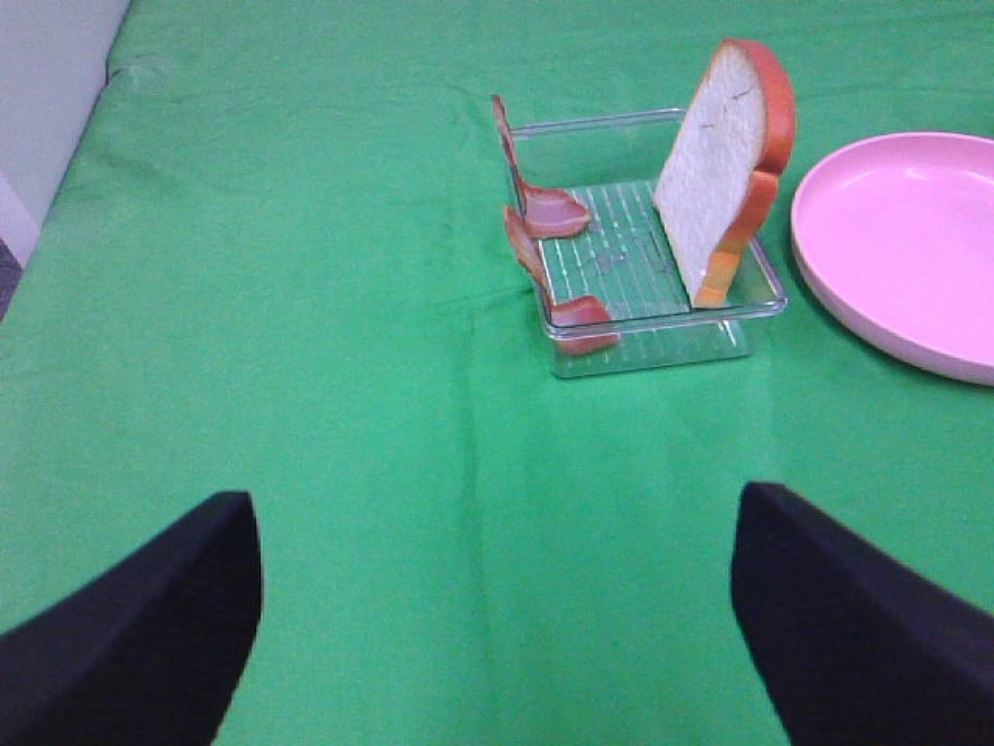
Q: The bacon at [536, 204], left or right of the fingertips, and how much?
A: 0.036 metres to the right
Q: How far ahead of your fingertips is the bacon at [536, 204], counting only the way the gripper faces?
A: 0.437 metres
